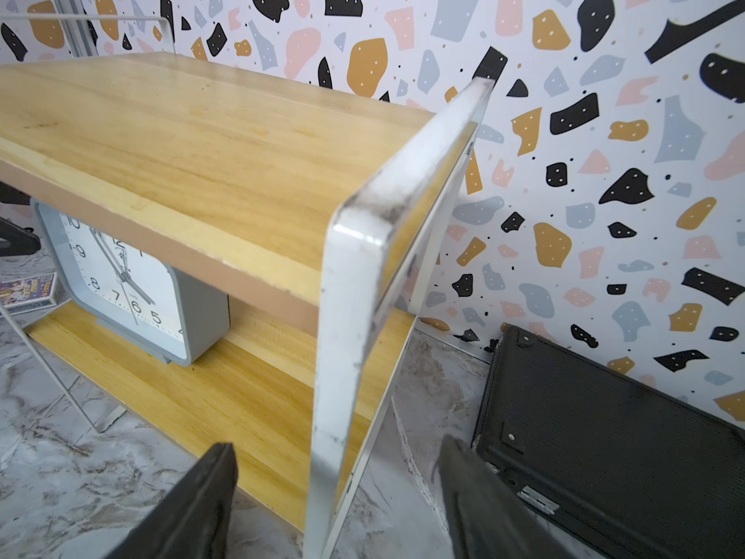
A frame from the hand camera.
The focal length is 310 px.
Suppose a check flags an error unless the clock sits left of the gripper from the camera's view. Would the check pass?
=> yes
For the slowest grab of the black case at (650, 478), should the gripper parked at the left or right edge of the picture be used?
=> left
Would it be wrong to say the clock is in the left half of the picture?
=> no
